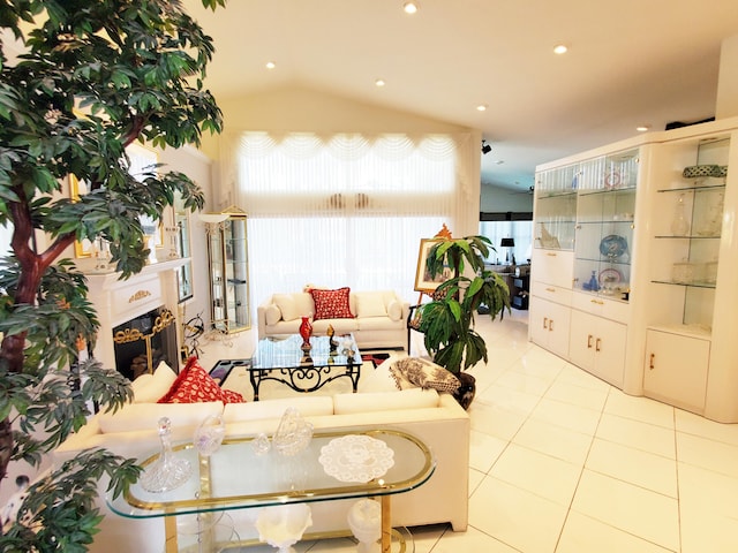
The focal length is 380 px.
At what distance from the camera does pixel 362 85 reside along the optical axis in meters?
5.20

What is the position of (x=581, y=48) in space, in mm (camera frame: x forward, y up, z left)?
(3225, 1935, -1808)

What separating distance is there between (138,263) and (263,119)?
5.44 m

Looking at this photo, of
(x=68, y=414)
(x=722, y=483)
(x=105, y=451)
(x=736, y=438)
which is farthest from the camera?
(x=736, y=438)

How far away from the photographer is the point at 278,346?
3812mm

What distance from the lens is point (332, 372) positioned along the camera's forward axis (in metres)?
4.07

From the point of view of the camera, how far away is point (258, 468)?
155 centimetres

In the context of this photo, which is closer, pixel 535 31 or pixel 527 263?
pixel 535 31

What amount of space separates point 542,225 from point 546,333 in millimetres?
1412

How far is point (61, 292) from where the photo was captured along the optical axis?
1054 mm

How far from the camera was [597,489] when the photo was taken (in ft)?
7.41

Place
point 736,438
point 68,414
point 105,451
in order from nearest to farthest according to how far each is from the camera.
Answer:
point 68,414 → point 105,451 → point 736,438

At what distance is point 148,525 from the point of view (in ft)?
5.39

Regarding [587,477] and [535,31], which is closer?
[587,477]

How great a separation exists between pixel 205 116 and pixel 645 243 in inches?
146

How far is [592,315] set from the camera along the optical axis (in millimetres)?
4012

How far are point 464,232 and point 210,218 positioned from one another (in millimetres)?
3849

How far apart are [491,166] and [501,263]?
10.1 ft

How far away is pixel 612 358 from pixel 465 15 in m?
3.40

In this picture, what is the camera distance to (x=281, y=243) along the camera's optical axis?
6023 mm

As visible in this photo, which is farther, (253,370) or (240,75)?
(240,75)

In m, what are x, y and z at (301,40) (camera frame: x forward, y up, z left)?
(4.16, 2.58, 0.74)

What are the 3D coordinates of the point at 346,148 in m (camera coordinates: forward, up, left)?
(5.92, 2.00, 0.35)
